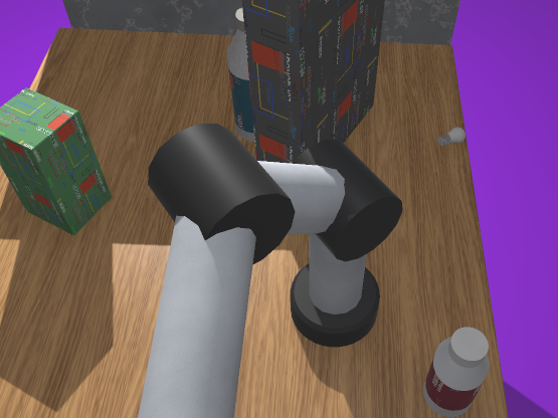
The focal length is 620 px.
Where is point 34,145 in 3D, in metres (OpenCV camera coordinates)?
(-0.222, -0.058, 0.596)

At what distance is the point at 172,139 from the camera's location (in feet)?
1.300

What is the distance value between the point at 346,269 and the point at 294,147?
184mm

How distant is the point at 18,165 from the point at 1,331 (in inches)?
6.32

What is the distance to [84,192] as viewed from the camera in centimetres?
68.1

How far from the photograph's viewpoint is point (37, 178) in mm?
632

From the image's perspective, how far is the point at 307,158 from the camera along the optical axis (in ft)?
1.570

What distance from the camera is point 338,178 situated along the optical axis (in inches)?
17.94

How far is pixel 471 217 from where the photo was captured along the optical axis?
0.690m

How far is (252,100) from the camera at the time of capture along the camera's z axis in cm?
64.5

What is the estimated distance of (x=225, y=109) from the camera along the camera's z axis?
2.674 ft

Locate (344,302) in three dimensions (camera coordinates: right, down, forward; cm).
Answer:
(6.0, 8.6, 56.6)

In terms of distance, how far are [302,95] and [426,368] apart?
0.938 ft

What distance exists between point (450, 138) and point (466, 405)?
342 mm

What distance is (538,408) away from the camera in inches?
55.51

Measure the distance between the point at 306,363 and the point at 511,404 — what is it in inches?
40.55

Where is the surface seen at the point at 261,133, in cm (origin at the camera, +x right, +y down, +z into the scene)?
(-1.8, -8.1, 67.4)
